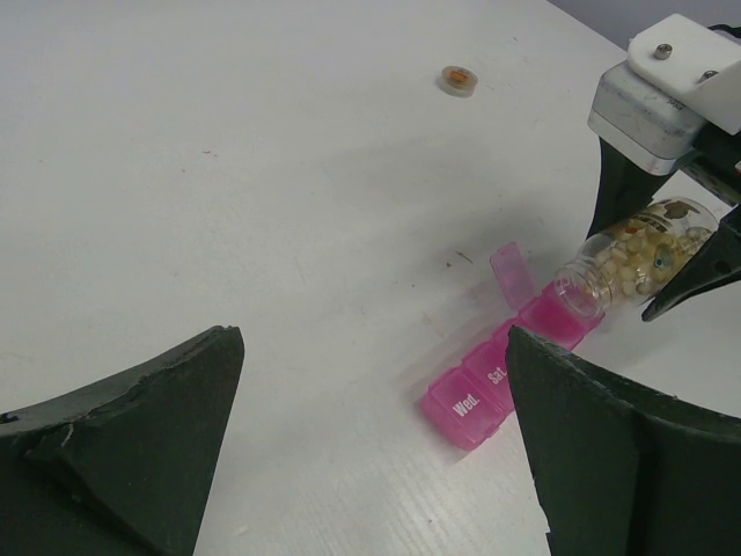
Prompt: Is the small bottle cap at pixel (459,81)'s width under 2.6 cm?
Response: No

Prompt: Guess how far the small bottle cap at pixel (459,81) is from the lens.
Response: About 47.3 cm

